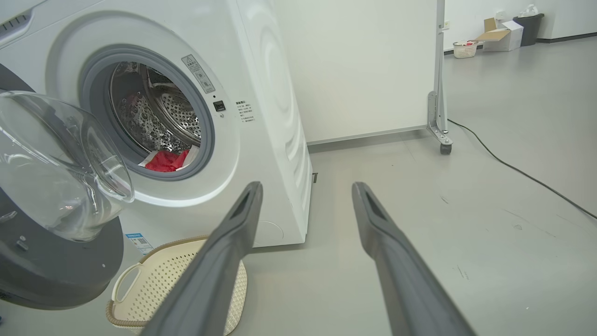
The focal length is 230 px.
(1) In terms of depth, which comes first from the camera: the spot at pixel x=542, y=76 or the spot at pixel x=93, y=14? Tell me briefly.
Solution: I'd say the spot at pixel x=93, y=14.
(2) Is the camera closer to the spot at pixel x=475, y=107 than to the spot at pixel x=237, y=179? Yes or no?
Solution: No
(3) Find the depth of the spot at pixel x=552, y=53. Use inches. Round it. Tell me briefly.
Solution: The depth is 68 inches.
